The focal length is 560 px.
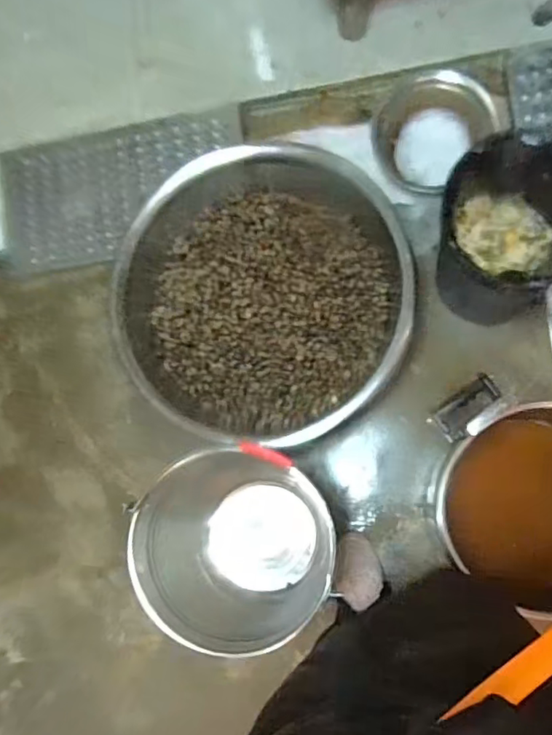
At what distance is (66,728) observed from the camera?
111.8cm

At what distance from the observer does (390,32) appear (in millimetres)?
1301

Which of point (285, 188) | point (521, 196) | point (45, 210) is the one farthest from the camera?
point (45, 210)

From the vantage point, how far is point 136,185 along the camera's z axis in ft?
4.76

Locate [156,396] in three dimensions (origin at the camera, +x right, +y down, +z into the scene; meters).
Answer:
(-0.230, 0.064, 1.119)

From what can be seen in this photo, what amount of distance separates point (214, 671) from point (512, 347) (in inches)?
35.01

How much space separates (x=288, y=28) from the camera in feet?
5.62

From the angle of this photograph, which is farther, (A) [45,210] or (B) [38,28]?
(B) [38,28]

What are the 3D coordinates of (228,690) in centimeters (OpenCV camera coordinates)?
(-10.0, 67.1, 108.0)

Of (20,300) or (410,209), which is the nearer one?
(410,209)

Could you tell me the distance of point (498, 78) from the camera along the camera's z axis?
1228 mm

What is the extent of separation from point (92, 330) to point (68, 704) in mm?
808

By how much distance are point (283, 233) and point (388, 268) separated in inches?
8.71

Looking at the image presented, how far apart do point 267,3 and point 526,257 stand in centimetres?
114.0

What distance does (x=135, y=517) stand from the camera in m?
0.89

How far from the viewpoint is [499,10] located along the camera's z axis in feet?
4.11

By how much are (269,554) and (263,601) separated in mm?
109

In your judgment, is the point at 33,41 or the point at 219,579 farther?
the point at 33,41

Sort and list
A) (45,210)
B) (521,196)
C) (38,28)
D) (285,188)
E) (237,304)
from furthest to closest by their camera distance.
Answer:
(38,28), (45,210), (285,188), (237,304), (521,196)

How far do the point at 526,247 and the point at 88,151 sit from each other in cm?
103.2

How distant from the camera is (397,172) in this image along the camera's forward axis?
1.31 metres

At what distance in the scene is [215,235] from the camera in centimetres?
118.5

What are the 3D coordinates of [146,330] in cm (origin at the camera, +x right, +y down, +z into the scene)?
(-26.1, -6.8, 119.6)
